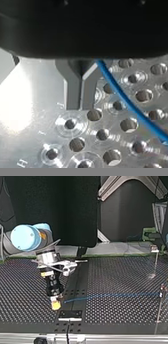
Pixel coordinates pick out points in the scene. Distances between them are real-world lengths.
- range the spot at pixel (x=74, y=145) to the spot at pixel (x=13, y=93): 60 millimeters.
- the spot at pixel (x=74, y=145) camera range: 182 millimeters.
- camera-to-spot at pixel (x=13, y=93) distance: 217 millimeters.
